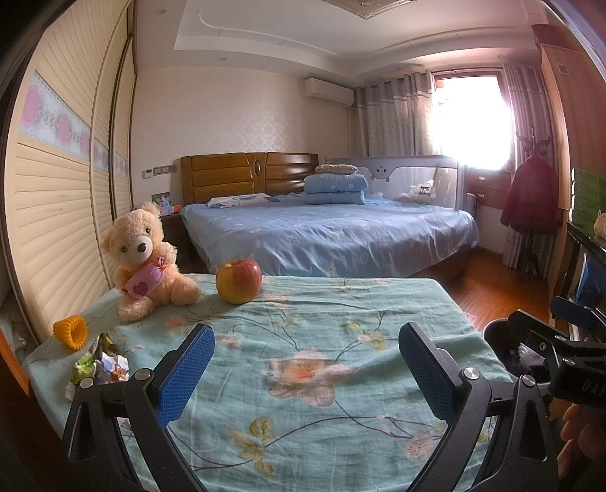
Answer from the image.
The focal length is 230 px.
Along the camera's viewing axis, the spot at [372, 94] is 2.67 m out.
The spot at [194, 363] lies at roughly 0.09 m from the camera.
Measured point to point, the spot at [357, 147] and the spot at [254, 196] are 1.90 m apart.
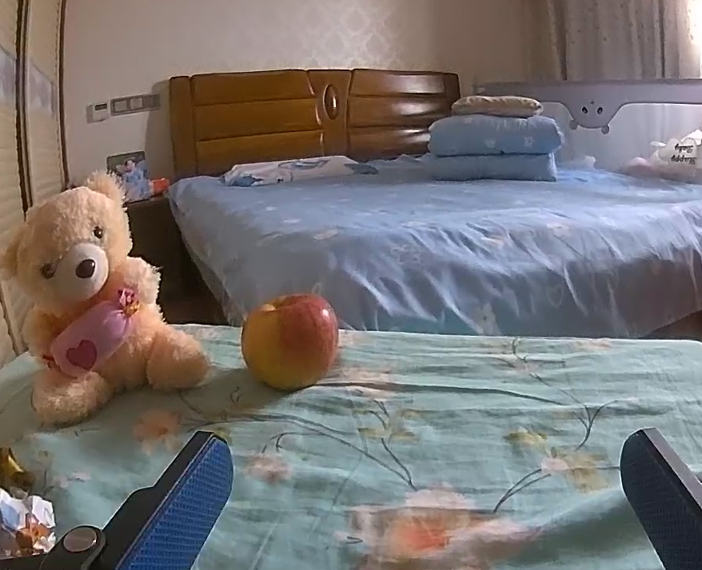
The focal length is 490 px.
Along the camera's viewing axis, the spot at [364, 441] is 0.37 m out.
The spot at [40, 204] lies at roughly 0.39 m from the camera.
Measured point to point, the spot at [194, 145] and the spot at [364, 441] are 2.24 m apart.
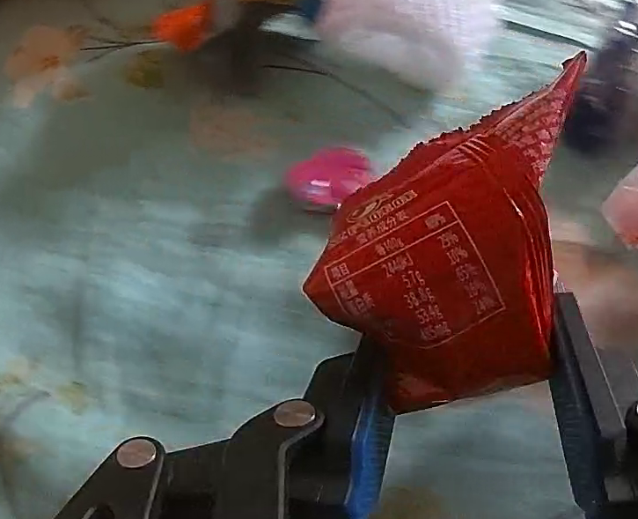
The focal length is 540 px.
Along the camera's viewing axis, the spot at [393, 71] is 0.24 m out.
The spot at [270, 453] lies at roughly 0.08 m from the camera.
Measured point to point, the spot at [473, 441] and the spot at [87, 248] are 0.14 m apart.
